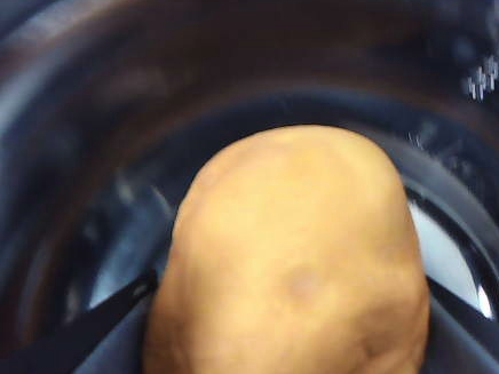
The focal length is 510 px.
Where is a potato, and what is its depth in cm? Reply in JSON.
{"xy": [291, 244], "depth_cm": 8.8}
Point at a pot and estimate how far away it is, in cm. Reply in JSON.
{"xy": [36, 150], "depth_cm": 15.2}
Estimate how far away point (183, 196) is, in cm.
18.8
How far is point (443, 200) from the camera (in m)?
0.190
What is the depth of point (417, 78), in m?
0.155
